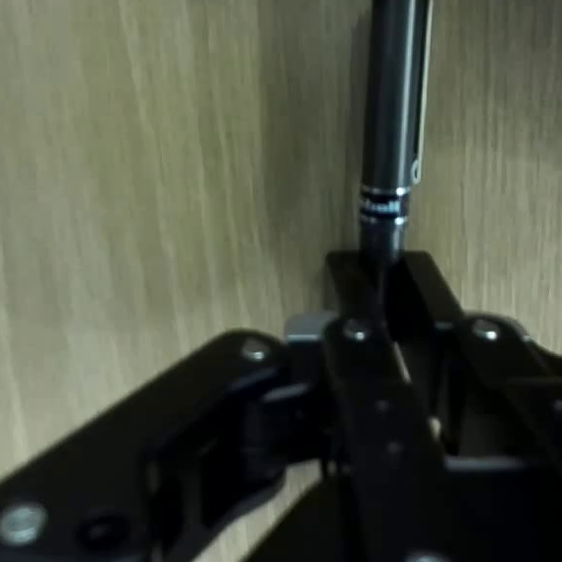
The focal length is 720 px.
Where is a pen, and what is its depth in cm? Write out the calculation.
Pixel: (396, 101)
Endpoints: (364, 130), (423, 134)
Span in the image = √((423 - 364)² + (134 - 130)²) = 59 px
Actual span ≈ 1.2 cm
Depth = focal length × actual span / span in the image = 720 × 1.2 / 59 = 14.6 cm
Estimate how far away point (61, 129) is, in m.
0.160
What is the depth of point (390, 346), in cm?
12.3
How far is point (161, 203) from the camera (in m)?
0.166
